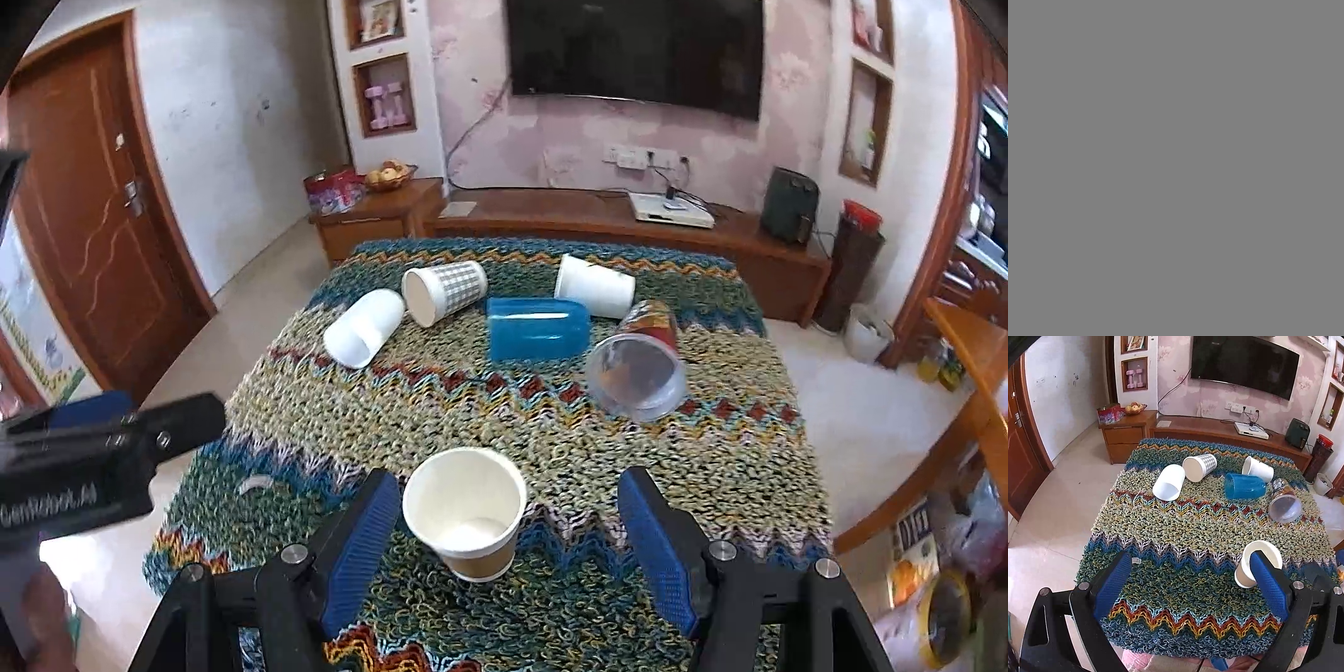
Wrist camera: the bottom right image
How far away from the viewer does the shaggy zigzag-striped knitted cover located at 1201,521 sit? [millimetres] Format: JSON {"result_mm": 353}
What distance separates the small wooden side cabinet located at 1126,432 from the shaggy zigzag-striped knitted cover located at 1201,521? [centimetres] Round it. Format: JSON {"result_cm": 126}
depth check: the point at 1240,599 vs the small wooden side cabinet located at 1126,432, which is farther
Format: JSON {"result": "small wooden side cabinet located at 1126,432"}
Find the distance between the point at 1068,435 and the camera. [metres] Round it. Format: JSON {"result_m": 1.79}
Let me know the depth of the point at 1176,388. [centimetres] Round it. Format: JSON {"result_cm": 133}
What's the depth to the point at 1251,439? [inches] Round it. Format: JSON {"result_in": 49}
